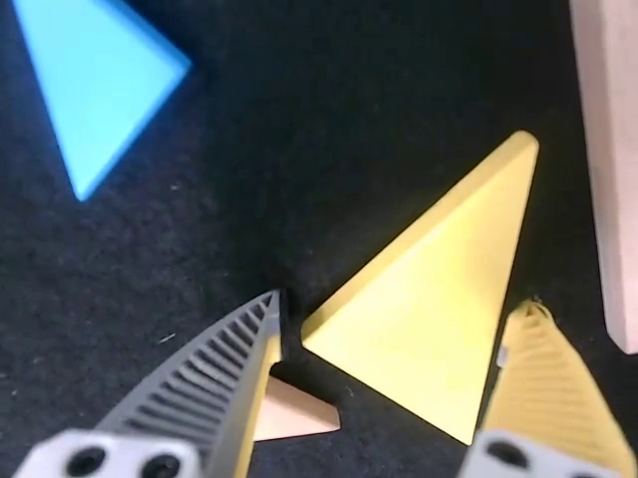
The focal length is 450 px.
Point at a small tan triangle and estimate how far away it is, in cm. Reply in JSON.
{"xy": [289, 414], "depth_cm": 12.0}
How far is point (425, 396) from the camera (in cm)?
12.3
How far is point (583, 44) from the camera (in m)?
0.079
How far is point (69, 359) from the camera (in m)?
0.110
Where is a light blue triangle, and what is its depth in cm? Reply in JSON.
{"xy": [94, 76], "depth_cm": 7.1}
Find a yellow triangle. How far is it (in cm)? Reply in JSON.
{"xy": [429, 329], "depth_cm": 10.9}
